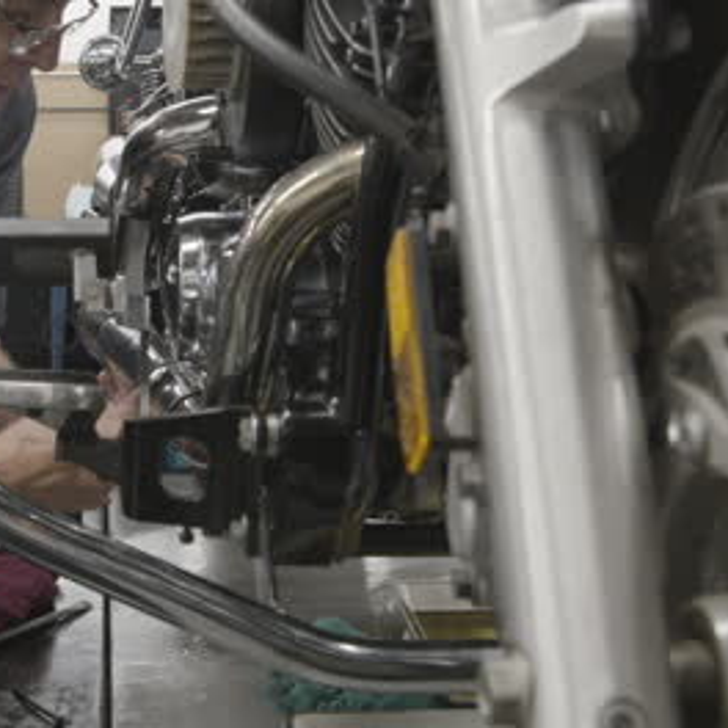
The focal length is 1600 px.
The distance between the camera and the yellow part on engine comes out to 89.8 cm.
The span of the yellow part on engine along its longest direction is 13.7 cm.
